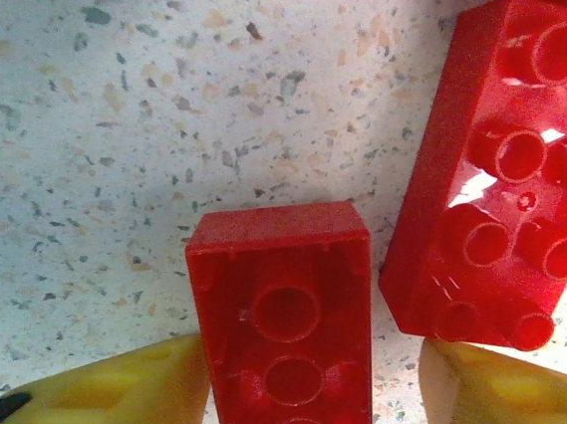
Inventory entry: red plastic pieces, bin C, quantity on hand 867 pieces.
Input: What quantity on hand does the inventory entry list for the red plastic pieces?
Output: The entry lists 867 pieces on hand.
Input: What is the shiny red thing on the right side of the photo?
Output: It is a plastic toy building brick.
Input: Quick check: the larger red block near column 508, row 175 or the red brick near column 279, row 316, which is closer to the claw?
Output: red brick
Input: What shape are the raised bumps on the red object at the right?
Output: Round, like short cylinders
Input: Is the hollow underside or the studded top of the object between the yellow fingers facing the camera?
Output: Its hollow underside is facing the camera.
